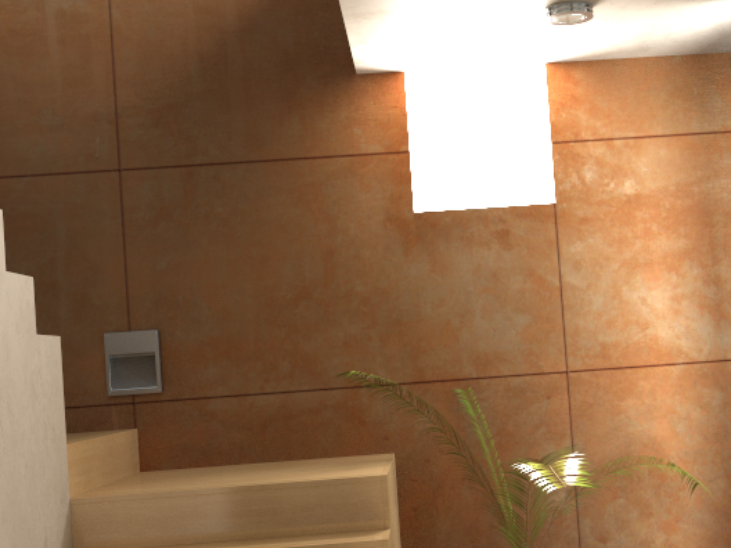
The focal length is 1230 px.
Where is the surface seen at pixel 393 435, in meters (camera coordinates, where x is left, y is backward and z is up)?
(-0.12, -5.11, -0.67)

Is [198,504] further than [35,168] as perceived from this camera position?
No

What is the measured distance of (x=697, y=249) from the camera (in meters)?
5.11

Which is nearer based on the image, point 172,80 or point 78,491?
point 78,491

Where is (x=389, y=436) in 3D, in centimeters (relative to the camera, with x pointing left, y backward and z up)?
(-10, -511, -68)

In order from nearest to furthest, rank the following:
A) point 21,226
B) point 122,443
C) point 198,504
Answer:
point 198,504
point 122,443
point 21,226

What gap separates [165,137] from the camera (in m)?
5.25

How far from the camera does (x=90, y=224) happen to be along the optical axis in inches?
206

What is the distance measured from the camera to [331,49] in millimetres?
5245

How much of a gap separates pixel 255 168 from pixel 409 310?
0.88 metres

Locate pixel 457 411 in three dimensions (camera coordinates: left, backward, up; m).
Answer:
(-0.38, -5.11, -0.58)

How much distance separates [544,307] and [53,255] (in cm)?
205

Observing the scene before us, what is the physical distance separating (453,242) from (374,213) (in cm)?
35

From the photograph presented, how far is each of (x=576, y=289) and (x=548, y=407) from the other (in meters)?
0.51

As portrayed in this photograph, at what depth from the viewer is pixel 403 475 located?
16.7 ft

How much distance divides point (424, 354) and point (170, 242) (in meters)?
1.15

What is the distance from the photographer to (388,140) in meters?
5.20

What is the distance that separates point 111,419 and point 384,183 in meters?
1.49

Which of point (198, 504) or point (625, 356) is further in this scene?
point (625, 356)

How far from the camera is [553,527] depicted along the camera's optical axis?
505 cm

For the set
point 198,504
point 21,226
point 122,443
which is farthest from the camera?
point 21,226

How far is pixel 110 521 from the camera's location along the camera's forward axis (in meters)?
4.15

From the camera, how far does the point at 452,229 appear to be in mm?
5164
